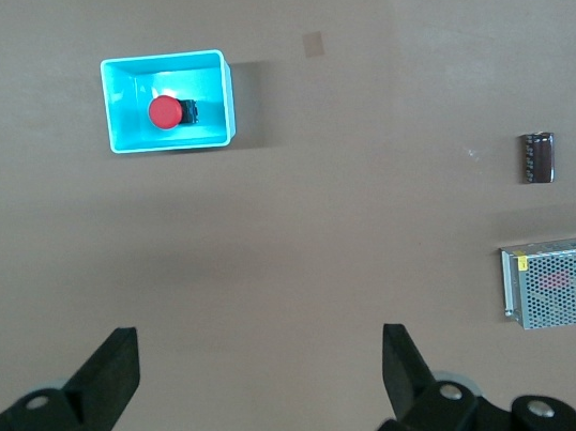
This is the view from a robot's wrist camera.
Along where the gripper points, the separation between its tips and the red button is 12.3 in.
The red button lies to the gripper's left.
